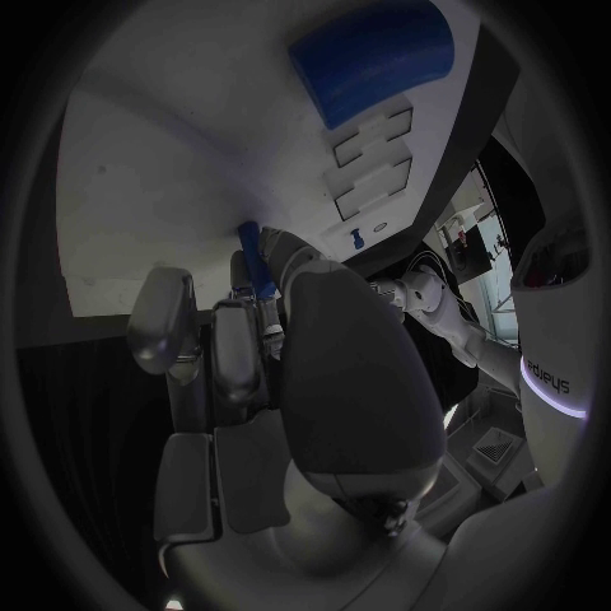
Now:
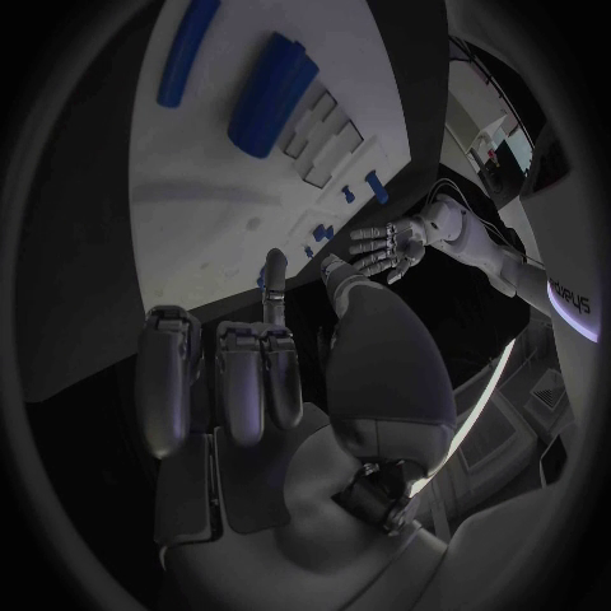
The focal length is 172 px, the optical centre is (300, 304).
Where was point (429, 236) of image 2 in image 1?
[409, 303]
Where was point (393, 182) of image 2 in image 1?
[387, 240]
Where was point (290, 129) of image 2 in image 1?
[352, 125]
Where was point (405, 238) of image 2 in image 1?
[387, 299]
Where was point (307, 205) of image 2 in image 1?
[310, 234]
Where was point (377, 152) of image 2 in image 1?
[397, 205]
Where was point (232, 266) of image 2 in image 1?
[199, 277]
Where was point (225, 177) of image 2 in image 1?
[240, 138]
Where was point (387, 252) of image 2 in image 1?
hidden
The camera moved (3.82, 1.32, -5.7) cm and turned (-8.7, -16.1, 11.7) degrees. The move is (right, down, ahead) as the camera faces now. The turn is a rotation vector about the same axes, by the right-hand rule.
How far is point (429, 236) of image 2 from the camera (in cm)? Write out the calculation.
Match in image 1: (409, 303)
Lens distortion: too large to triangulate
Depth ≈ 32.7 cm
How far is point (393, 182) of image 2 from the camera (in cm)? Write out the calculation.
Match in image 1: (387, 240)
Lens distortion: too large to triangulate
Depth ≈ 30.8 cm
